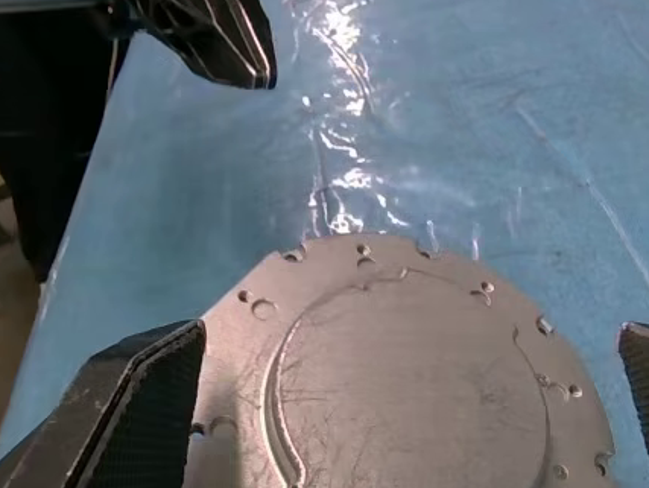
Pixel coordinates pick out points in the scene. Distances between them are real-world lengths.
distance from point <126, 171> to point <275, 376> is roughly 0.254m
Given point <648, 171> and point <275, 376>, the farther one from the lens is point <648, 171>.
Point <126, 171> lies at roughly 0.329m from the camera.
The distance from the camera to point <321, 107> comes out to 0.331m.
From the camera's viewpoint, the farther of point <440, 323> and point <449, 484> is point <440, 323>.
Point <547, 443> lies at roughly 0.103m from the camera.
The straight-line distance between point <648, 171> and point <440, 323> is 0.174m.
